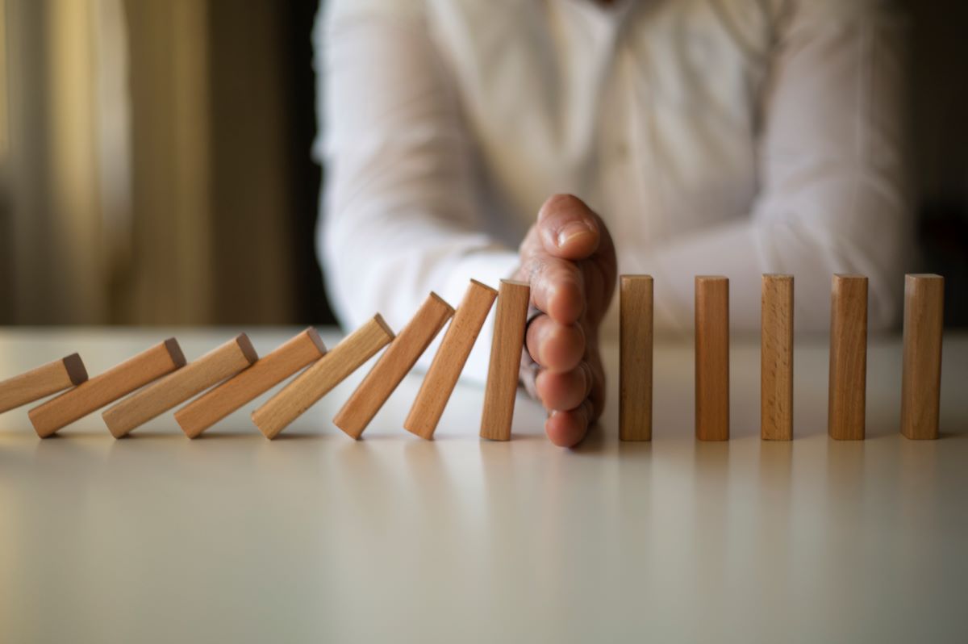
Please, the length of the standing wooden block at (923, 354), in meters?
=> 0.074 metres.
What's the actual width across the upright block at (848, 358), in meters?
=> 0.016 metres.
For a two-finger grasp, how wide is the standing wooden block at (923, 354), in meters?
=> 0.016 metres.
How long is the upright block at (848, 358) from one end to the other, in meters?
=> 0.075 metres.
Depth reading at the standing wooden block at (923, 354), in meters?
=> 0.652 metres.
